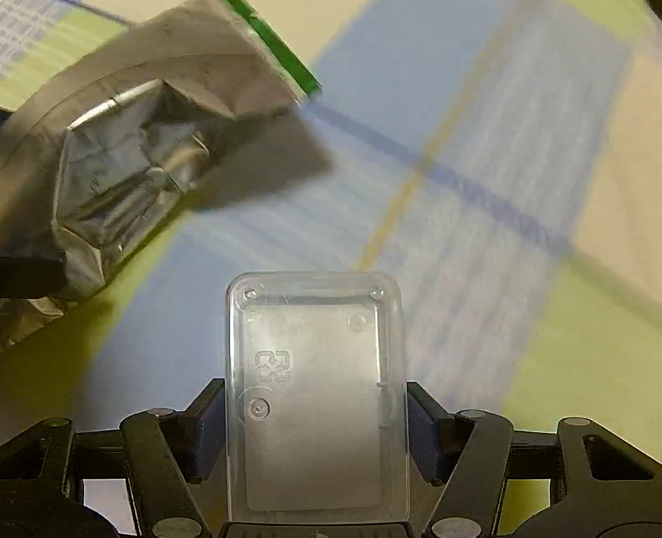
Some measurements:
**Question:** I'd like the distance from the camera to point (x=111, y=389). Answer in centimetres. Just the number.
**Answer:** 15.7

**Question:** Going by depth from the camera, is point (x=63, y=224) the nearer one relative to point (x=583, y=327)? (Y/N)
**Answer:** Y

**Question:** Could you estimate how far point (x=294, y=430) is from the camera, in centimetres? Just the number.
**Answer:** 12.8

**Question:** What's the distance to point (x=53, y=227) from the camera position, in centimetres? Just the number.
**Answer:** 13.7

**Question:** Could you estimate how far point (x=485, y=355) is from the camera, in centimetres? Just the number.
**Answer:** 17.6

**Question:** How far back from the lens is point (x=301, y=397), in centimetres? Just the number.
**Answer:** 13.1

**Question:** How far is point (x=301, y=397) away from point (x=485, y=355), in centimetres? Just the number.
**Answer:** 8.2

